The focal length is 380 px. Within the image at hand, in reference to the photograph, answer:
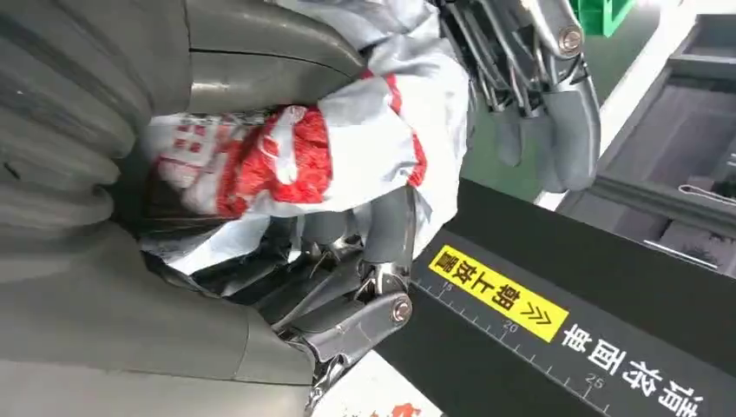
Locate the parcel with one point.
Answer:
(347, 148)

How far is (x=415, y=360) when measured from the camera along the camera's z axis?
27.6 cm
